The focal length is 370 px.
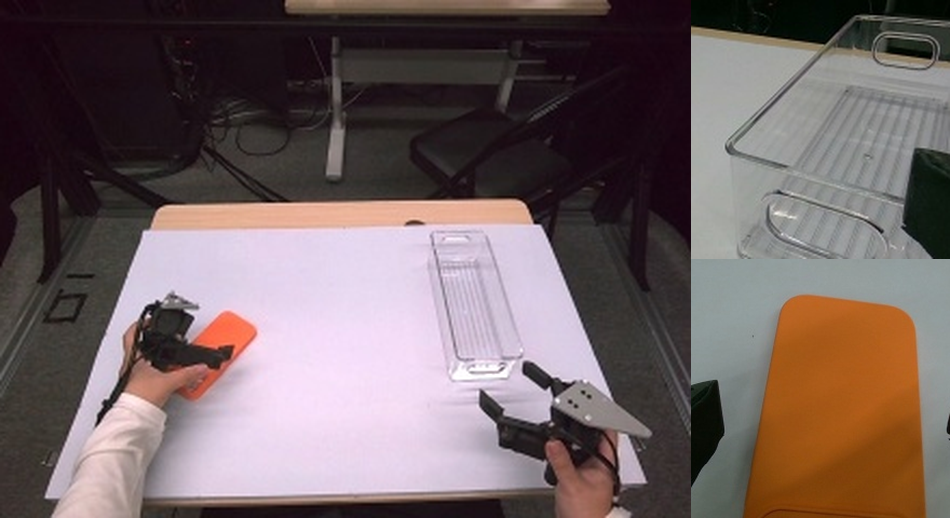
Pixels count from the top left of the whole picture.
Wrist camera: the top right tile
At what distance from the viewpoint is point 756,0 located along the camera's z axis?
6.757 ft

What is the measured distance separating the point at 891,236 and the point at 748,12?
2029mm

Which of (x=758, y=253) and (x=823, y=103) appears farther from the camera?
(x=823, y=103)

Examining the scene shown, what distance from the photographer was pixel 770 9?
6.911 ft

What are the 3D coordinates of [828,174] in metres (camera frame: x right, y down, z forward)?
(0.005, 0.033, 0.275)

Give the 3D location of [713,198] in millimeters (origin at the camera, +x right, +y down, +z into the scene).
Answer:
(-71, 47, 241)

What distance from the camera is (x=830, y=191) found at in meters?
0.16

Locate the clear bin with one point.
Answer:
(862,152)

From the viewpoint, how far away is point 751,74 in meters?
0.42

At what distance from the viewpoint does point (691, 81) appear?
400mm

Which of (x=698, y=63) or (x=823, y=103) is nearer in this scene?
(x=823, y=103)

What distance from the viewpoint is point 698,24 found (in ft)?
5.39

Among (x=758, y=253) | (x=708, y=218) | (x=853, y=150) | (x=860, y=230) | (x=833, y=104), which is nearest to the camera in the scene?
(x=860, y=230)

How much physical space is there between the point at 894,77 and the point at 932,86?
0.04 meters

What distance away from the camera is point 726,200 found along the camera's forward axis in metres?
0.24

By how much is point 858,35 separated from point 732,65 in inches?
6.29

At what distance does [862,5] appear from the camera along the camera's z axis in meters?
1.82
